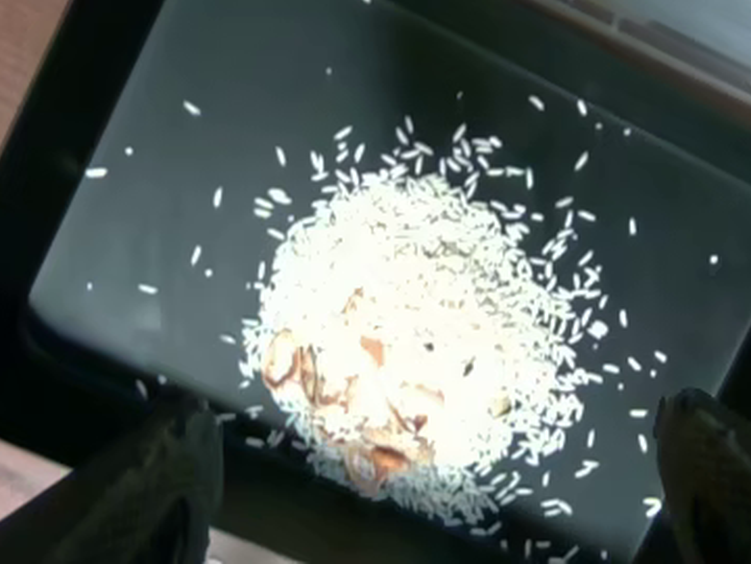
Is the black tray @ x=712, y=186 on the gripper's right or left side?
right
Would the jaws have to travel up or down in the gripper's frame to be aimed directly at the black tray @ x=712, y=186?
down
